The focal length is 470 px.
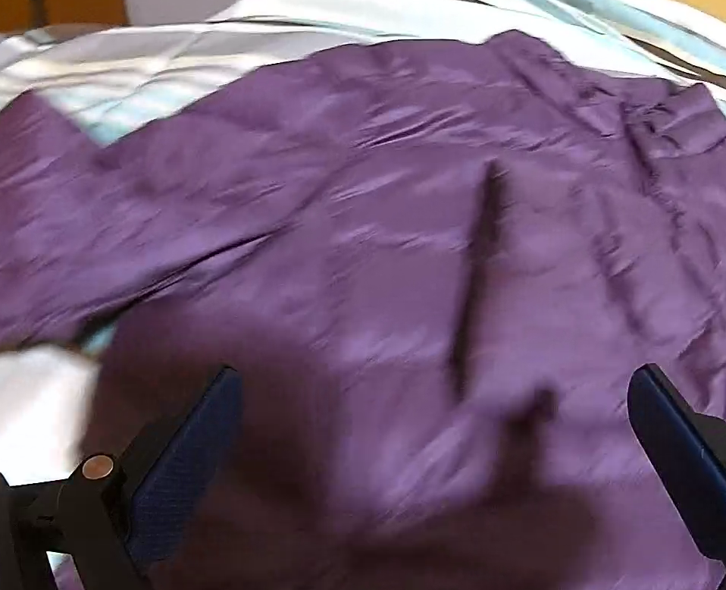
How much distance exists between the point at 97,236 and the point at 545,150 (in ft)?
0.721

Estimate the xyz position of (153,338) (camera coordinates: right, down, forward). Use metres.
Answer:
(-0.077, 0.017, 0.160)

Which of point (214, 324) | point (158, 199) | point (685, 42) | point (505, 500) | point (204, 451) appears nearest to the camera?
point (204, 451)

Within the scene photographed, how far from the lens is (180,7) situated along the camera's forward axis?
3.937ft

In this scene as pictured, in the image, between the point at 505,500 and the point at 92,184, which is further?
the point at 92,184

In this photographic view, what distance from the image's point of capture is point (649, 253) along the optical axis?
0.655 ft

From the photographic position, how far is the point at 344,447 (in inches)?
5.53

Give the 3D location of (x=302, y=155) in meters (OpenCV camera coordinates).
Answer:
(-0.029, -0.063, 0.208)

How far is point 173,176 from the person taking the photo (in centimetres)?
20.1

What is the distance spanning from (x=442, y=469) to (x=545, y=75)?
240 mm

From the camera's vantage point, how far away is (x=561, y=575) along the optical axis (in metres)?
0.114

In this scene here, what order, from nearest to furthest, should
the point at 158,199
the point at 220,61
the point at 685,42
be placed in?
the point at 158,199, the point at 220,61, the point at 685,42

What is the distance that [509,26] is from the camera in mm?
379

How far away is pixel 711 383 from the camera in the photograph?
0.161 meters

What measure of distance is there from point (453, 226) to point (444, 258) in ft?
0.058

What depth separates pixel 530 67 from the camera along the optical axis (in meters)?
0.257

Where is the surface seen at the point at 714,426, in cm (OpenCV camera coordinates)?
(6.7, 2.9, 7.1)

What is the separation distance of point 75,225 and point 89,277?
28 millimetres

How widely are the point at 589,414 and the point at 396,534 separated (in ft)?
0.262

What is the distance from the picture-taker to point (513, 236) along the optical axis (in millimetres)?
195

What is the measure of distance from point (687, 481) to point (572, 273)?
129 mm

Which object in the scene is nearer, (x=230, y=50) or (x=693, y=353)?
(x=693, y=353)
